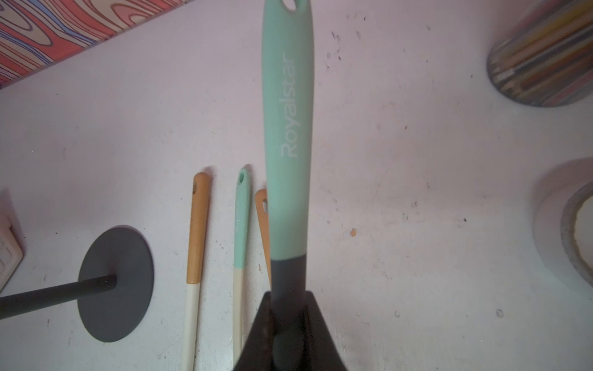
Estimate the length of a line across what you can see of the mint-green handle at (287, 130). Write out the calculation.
Physical span ≈ 1.5 cm
Edges: (264, 130), (311, 130)
Span in the image = 311 - 264 = 47 px
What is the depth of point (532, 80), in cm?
18.0
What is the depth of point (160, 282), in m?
0.275
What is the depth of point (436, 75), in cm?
23.2
